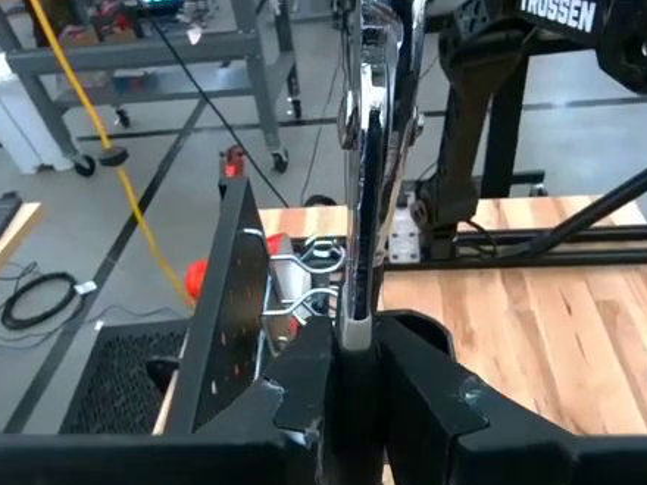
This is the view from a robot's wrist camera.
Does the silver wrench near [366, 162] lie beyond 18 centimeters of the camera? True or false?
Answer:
False.
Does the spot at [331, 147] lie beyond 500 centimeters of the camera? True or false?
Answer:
False.
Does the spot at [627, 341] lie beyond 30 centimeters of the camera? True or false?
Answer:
True.
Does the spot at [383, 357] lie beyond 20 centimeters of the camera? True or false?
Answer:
False.
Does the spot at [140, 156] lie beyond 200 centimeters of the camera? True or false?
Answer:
True.
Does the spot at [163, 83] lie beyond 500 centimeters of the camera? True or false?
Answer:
False.
